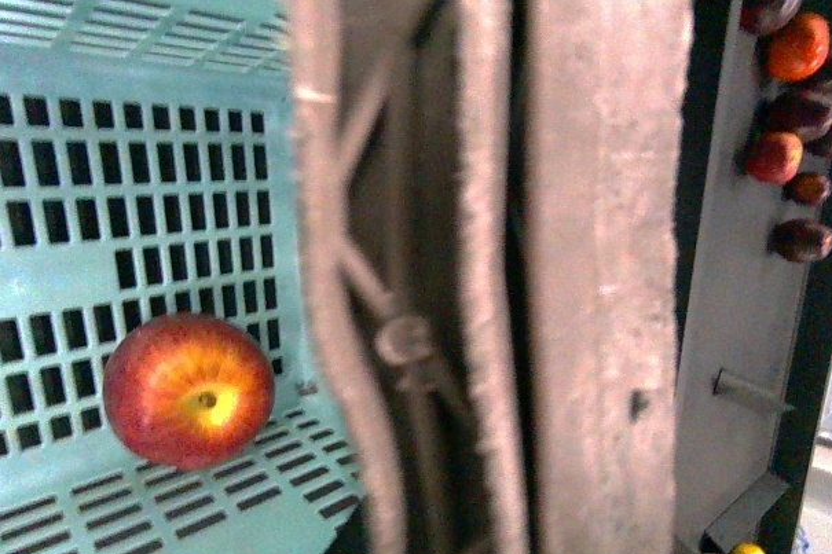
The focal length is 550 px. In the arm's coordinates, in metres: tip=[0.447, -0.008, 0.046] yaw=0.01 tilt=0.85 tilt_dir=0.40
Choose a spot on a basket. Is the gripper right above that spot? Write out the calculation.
Basket: at (147, 204)
Spot straight below the gripper: (78, 265)
Gap right in the image ≈ 0.034 m
Gap up in the image ≈ 0.030 m
Image right, in the arm's axes = (cos(yaw), sin(yaw)) = (cos(0.01), sin(0.01)) = (1.000, 0.010)
Image up, in the arm's axes = (-sin(yaw), cos(yaw)) = (-0.010, 1.000)
Move = gap right × image right + gap up × image up = 0.034 × (1.000, 0.010) + 0.030 × (-0.010, 1.000) = (0.034, 0.030) m
Goal = tip + move = (0.447, -0.008) + (0.034, 0.030) = (0.481, 0.022) m
Distance to move = √(0.034² + 0.030²) = 0.045 m
Lined up (within 0.02 m)? 0.045 ≥ 0.02, so no
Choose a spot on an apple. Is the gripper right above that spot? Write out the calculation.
Apple: at (187, 378)
Spot straight below the gripper: (78, 265)
Gap right in the image ≈ 0.026 m
Gap up in the image ≈ -0.052 m
Image right, in the arm's axes = (cos(yaw), sin(yaw)) = (cos(0.01), sin(0.01)) = (1.000, 0.010)
Image up, in the arm's axes = (-sin(yaw), cos(yaw)) = (-0.010, 1.000)
Move = gap right × image right + gap up × image up = 0.026 × (1.000, 0.010) + (-0.052) × (-0.010, 1.000) = (0.027, -0.052) m
Goal = tip + move = (0.447, -0.008) + (0.027, -0.052) = (0.474, -0.060) m
Distance to move = √(0.027² + (-0.052)²) = 0.059 m
Lined up (within 0.02 m)? 0.059 ≥ 0.02, so no
